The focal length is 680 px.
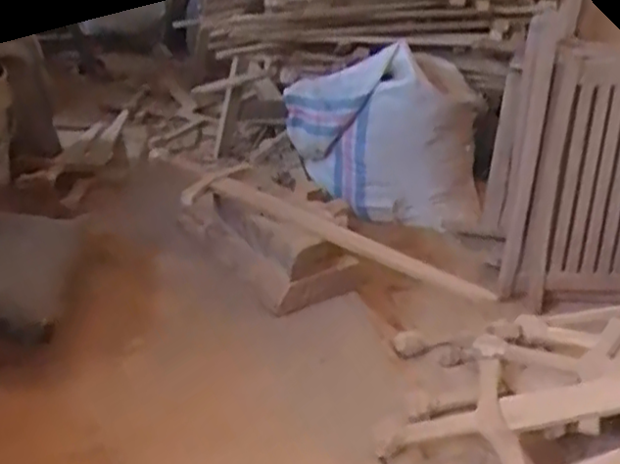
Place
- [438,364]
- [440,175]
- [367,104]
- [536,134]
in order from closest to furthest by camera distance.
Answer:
[438,364] < [536,134] < [367,104] < [440,175]

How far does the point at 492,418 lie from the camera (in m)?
1.12

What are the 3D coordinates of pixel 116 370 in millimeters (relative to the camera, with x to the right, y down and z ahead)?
(-373, 267, 1307)

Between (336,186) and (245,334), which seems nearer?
(245,334)

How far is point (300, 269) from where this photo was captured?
143.8 cm

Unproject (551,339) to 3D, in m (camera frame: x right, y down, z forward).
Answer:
(0.468, 0.207, 1.312)

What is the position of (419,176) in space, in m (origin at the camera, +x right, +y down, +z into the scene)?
(0.308, -0.155, 1.906)

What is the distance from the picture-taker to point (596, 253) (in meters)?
1.64

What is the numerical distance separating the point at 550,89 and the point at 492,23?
14.25 inches

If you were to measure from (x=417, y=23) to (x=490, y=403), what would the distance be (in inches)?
46.78

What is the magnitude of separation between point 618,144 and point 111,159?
5.086 feet

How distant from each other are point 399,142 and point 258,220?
56.8cm

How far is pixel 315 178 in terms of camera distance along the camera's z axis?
206.9cm

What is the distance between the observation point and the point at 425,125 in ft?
5.96

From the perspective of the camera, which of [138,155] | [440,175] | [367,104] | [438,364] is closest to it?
[438,364]

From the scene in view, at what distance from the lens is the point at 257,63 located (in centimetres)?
196.3

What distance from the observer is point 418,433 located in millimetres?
1135

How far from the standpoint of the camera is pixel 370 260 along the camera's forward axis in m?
1.53

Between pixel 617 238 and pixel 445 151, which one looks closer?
pixel 617 238

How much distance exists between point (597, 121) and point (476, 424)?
2.562 feet

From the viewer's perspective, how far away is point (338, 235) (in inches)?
58.57

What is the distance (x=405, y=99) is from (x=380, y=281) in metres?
0.50

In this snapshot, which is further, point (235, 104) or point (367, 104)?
point (235, 104)
